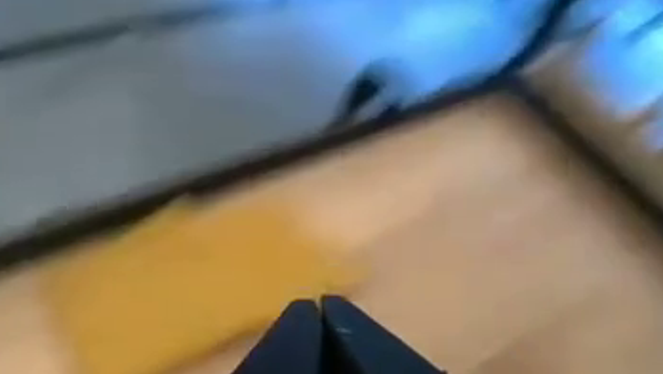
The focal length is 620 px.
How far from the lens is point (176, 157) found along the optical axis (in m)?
1.704

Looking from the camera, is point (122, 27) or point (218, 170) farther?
point (122, 27)

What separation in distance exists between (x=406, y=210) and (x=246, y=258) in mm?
184

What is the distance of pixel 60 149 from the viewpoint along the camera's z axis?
1597 millimetres

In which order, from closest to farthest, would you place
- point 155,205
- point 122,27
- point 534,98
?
1. point 155,205
2. point 534,98
3. point 122,27

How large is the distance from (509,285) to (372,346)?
1.722 feet

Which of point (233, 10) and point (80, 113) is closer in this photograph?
point (80, 113)

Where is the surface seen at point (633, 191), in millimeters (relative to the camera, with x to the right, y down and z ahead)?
(328, 7, 723)

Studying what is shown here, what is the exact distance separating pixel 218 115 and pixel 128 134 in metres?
0.288

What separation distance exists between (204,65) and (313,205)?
5.039 feet

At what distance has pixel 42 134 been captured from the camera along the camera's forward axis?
1.614 meters

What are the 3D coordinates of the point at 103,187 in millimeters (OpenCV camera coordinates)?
(-598, 2, 1558)

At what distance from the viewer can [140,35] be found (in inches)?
79.07

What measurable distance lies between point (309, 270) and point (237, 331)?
3.20 inches

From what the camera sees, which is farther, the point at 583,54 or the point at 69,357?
the point at 583,54

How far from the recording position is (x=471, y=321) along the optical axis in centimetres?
54.1

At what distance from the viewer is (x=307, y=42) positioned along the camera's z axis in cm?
224.2

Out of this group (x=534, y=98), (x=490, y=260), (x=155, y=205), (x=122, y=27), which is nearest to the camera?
(x=155, y=205)

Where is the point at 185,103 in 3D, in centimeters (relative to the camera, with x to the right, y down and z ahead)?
(-44.8, -25.1, 185.7)

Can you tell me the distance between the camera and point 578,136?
757mm

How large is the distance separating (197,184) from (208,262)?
8.3 centimetres

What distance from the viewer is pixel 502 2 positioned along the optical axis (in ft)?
9.286

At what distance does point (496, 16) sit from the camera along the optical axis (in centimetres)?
274.6
